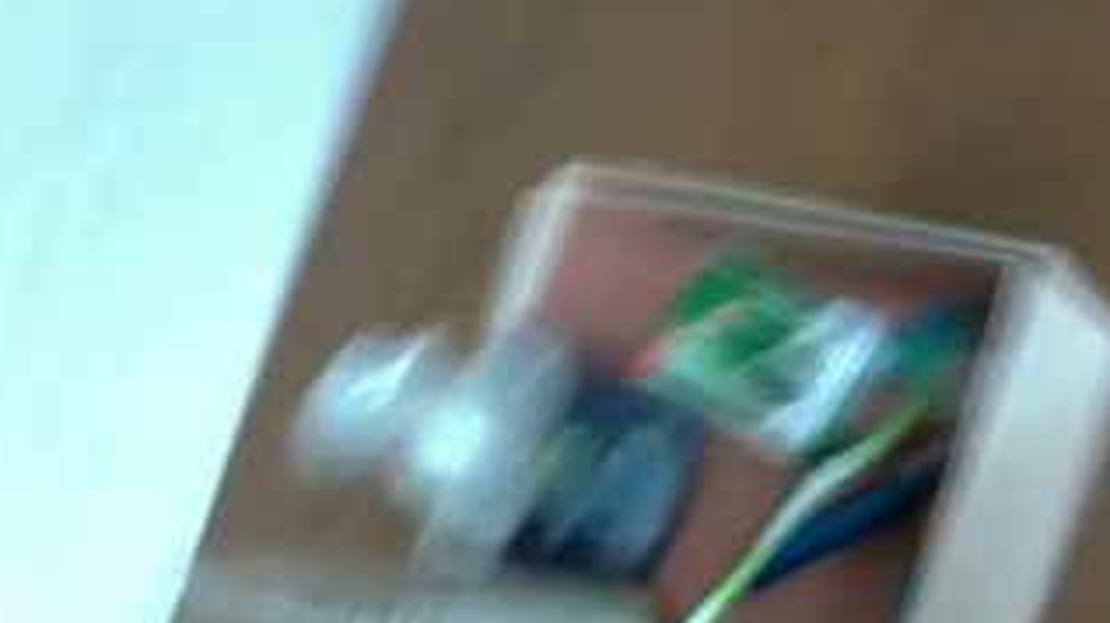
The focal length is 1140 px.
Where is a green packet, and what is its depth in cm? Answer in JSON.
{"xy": [768, 355], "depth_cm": 41.4}
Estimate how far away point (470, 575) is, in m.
0.39
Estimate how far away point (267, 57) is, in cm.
62.0
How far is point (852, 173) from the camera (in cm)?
44.6
